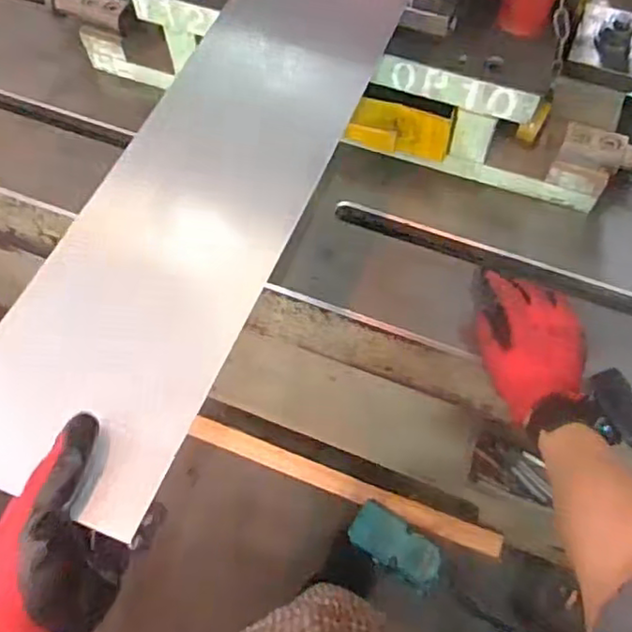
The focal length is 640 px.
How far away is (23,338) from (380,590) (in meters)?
1.032

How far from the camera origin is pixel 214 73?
1.674ft

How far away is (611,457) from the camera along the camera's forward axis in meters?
0.530

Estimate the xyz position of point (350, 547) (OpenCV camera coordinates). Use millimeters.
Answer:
(71, 476, 1314)

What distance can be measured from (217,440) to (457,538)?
541 millimetres

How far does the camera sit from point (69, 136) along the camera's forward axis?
81.5 centimetres

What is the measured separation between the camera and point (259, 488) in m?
1.369

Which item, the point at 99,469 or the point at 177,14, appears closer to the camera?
the point at 99,469

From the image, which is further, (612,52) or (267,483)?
(267,483)

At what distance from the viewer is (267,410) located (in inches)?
48.51

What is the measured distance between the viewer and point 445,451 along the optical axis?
1270 millimetres

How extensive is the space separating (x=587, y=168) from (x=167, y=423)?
504 millimetres

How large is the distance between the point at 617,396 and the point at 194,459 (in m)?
1.006

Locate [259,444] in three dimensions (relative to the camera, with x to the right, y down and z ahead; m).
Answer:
(-0.122, 0.277, 1.368)

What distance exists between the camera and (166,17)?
679mm

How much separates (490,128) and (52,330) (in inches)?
18.59

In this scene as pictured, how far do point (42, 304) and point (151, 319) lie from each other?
0.075 meters

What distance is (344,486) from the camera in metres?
1.357

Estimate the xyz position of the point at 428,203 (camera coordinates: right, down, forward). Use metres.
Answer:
(0.127, -0.128, 0.721)

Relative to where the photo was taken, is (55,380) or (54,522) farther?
(55,380)

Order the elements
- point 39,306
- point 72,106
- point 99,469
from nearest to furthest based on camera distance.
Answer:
point 99,469
point 39,306
point 72,106

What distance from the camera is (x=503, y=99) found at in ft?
1.998

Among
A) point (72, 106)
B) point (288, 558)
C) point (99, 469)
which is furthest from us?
point (288, 558)
